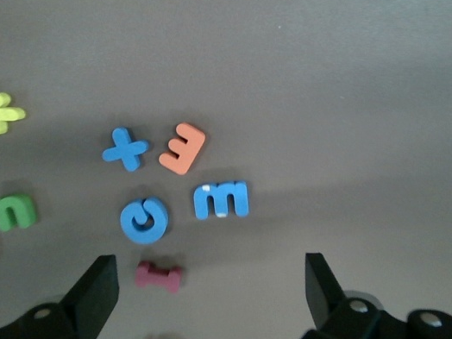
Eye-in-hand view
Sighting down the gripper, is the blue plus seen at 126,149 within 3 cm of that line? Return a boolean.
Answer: false
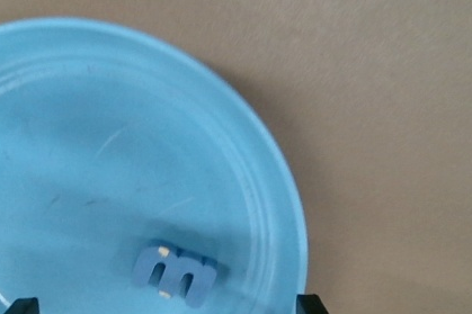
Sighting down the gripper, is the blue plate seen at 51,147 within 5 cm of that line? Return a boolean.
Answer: false
